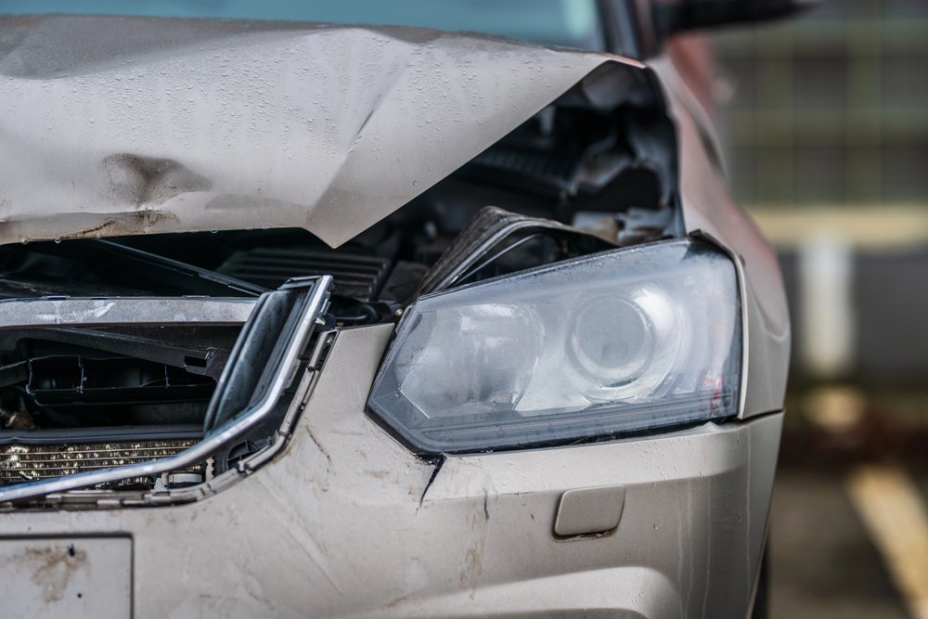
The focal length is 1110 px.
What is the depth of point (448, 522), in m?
0.995
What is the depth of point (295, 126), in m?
1.177
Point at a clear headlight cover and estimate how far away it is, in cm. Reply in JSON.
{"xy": [568, 352], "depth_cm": 108.9}
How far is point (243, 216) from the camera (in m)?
1.141
